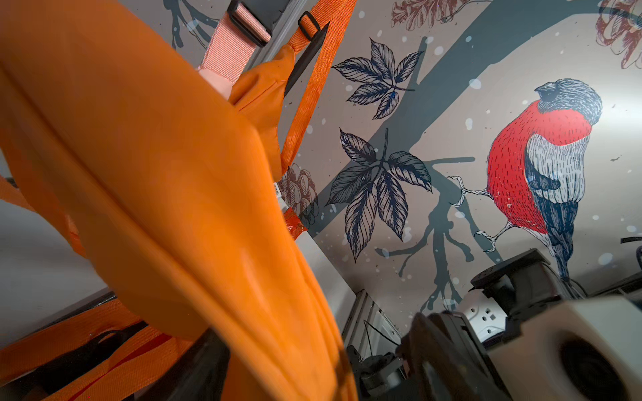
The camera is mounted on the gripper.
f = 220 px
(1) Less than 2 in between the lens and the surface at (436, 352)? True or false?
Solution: false
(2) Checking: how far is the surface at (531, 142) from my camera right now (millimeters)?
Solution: approximately 470 mm
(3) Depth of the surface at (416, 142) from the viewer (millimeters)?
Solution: approximately 555 mm
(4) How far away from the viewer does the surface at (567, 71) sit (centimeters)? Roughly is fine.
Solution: approximately 42 cm
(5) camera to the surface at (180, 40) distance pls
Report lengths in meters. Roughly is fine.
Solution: approximately 0.54 m
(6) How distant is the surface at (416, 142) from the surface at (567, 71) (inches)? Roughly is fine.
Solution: approximately 11 in
